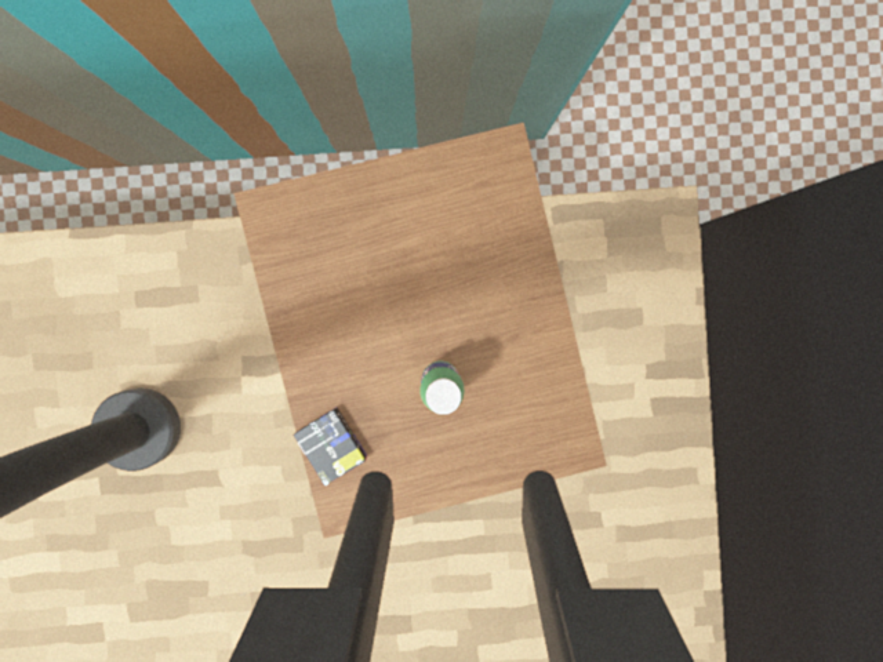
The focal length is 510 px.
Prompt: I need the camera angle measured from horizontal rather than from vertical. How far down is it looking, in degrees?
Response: Roughly 88 degrees

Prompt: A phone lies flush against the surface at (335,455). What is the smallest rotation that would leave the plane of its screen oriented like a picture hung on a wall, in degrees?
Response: Roughly 90 degrees

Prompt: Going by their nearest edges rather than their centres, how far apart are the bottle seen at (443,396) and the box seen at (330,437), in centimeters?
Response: Roughly 9.5 cm

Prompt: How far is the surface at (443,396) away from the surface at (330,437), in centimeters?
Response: Roughly 17.5 cm

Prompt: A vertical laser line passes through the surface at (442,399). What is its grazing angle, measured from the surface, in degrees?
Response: Roughly 90 degrees

